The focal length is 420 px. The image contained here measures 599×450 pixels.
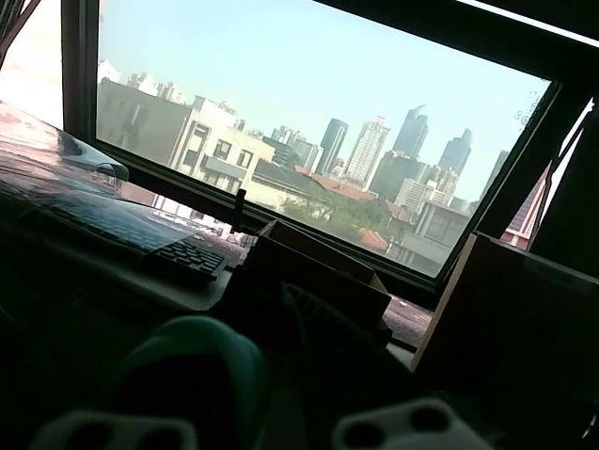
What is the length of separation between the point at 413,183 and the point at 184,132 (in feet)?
1.698

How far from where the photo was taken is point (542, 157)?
804 mm

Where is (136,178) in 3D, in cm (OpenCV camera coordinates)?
(-37.7, -10.8, 99.5)

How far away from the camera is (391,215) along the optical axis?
0.949 m

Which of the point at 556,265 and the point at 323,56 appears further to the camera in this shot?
the point at 323,56

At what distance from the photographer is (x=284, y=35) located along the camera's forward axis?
0.834 meters

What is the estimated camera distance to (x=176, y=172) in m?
0.995

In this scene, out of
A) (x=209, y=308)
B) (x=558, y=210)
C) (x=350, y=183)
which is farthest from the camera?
(x=350, y=183)

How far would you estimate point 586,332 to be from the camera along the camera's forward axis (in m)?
0.500

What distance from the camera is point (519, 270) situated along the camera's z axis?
53.1 centimetres

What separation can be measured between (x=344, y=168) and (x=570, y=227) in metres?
0.445

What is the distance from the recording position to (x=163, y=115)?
3.114 ft

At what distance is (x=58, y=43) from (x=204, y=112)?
29.6 cm

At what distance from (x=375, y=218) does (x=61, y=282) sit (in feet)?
2.175

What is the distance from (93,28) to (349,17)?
0.500 m

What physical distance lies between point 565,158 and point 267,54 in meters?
0.586

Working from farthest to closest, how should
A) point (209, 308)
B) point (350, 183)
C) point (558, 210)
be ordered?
point (350, 183)
point (558, 210)
point (209, 308)

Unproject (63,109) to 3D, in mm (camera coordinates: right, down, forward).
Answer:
(-500, -244, 914)

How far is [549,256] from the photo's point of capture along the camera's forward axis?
25.65 inches

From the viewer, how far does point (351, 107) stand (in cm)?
87.1

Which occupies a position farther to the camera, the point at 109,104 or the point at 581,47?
the point at 109,104

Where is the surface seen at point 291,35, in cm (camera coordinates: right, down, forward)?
(-1.6, -37.1, 83.2)
